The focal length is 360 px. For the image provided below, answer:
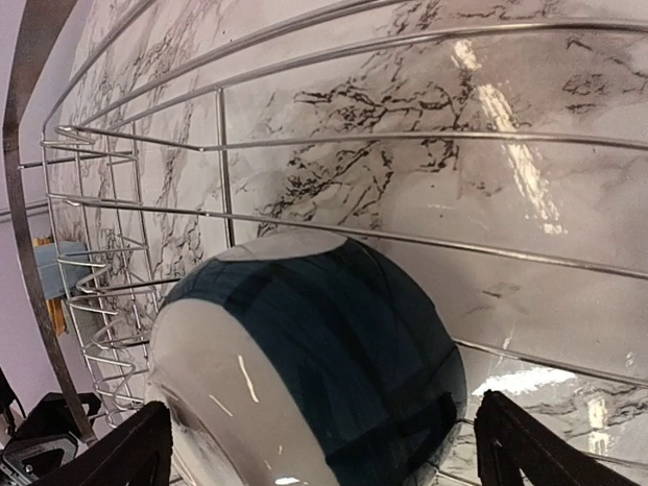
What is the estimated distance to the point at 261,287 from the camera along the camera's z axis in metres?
0.089

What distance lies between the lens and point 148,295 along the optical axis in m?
0.319

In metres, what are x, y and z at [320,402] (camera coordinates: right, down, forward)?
(-0.001, 0.035, 0.074)

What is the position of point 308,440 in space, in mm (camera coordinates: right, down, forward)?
(-3, 44, 71)

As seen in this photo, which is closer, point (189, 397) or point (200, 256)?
point (189, 397)

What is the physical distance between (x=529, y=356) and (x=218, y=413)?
0.104 metres

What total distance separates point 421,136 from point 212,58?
135mm

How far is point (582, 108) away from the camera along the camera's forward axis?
0.272 feet

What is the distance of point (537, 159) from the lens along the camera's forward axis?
3.79 inches

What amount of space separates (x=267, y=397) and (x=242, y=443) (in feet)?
0.043

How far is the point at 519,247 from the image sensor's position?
0.348ft

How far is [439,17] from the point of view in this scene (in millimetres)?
103

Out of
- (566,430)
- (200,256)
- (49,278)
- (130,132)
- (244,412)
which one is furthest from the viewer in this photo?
(49,278)

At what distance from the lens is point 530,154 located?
0.319 ft

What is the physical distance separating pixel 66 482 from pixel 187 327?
5.0cm

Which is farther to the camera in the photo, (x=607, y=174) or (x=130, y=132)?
(x=130, y=132)

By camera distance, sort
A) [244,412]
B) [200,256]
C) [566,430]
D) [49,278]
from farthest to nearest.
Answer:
[49,278]
[200,256]
[566,430]
[244,412]

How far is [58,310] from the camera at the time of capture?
49.3cm

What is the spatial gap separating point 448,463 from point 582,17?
7.29 inches

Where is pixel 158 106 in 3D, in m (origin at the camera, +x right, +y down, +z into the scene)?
(-0.122, -0.100, 0.233)

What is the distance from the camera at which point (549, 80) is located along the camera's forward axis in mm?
87

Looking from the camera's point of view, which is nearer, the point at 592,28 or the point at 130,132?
the point at 592,28

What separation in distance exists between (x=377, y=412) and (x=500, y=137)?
89mm
